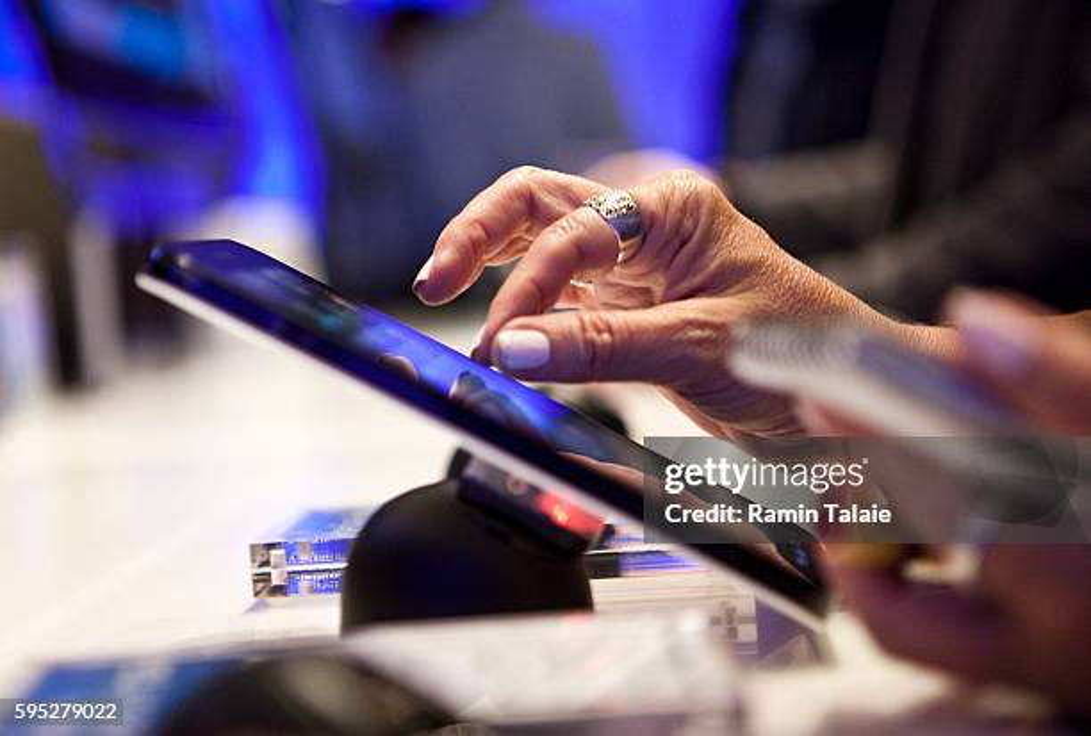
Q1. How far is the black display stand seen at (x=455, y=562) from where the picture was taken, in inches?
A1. It's roughly 18.1 in from the lens.

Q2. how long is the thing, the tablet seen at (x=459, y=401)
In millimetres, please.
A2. Probably 207 mm.

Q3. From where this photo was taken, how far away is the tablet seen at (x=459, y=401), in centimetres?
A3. I'd estimate 41.8 cm.

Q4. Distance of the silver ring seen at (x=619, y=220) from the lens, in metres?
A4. Roughly 0.485 m.

